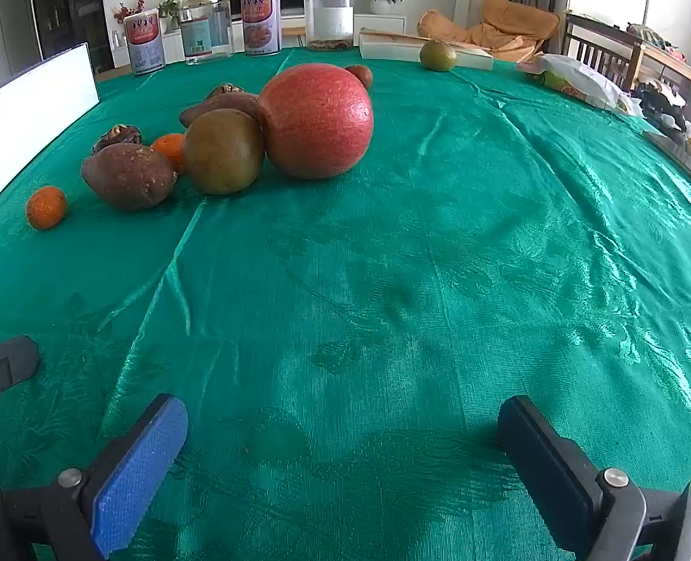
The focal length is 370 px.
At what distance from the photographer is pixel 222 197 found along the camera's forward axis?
195 millimetres

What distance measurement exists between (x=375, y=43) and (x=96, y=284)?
0.495 metres

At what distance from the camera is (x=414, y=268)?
15.5 cm

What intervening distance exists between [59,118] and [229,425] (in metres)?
0.452

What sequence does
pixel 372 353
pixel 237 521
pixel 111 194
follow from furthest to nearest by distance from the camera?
pixel 111 194
pixel 372 353
pixel 237 521

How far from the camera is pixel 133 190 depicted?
0.551 ft

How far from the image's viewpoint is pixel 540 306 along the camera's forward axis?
0.462 ft

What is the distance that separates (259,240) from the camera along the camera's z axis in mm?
168

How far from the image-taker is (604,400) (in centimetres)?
10.8

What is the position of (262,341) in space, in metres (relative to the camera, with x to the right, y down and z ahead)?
(-0.030, 0.022, 0.128)

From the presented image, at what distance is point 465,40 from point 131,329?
7.537 feet

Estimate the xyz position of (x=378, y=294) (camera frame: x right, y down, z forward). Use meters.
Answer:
(0.013, 0.005, 0.145)

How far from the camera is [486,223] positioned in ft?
0.590

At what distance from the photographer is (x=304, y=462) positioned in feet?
0.321

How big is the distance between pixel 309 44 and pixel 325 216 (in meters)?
0.503

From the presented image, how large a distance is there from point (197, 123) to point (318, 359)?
14.0 centimetres

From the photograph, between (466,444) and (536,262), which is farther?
(536,262)

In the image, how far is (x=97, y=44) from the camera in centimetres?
208.1

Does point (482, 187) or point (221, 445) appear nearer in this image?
point (221, 445)

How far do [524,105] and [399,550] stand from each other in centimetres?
42.8

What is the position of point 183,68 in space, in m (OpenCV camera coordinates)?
(-0.264, -0.352, 0.487)

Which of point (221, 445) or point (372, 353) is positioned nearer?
point (221, 445)

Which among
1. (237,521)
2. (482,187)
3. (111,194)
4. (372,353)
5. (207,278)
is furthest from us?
(482,187)
